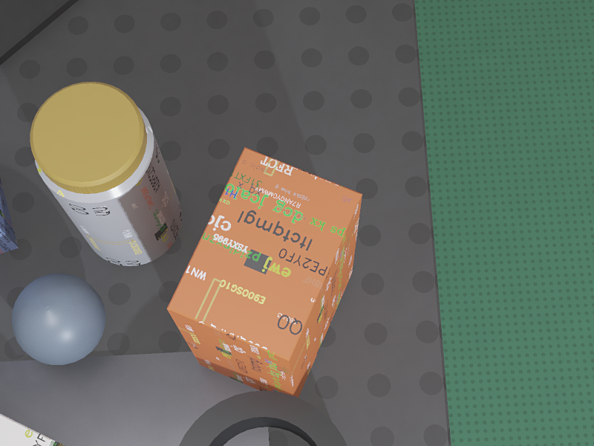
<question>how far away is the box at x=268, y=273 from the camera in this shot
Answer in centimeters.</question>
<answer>approximately 51.0 centimetres</answer>
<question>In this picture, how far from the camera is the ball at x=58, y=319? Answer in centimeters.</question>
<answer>approximately 60.6 centimetres</answer>
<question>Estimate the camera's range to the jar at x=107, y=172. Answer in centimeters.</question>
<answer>approximately 53.5 centimetres</answer>
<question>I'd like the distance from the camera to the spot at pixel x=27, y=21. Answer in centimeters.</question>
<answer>approximately 72.1 centimetres</answer>
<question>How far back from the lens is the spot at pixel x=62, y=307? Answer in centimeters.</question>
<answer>approximately 60.8 centimetres</answer>
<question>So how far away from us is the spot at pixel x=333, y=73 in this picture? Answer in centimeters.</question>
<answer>approximately 71.8 centimetres</answer>
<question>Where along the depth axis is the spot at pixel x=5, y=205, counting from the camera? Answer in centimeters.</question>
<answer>approximately 68.3 centimetres</answer>
